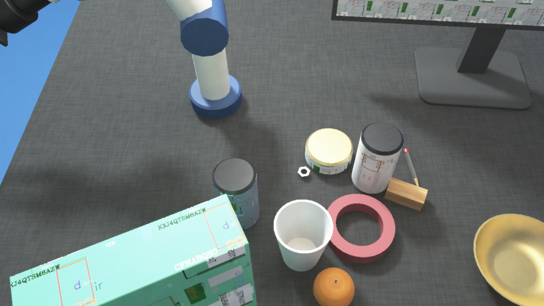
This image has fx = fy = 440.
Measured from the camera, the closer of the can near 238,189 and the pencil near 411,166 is the can.
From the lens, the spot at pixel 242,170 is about 65.6 centimetres away.
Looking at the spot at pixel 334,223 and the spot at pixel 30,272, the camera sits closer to the spot at pixel 30,272.
